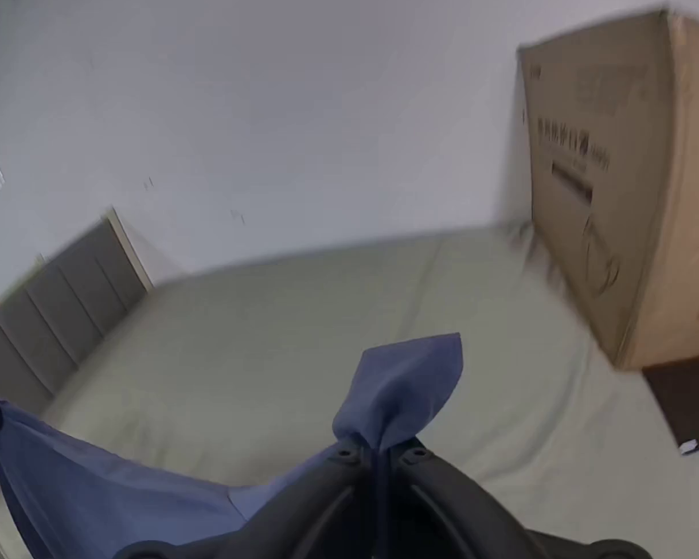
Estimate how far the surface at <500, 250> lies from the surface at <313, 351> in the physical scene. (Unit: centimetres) approximately 52.1 centimeters
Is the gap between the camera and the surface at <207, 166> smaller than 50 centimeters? no
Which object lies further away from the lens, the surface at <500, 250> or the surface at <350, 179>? the surface at <350, 179>
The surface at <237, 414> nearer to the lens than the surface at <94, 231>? yes
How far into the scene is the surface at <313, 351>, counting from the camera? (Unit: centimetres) approximately 62.1 centimeters
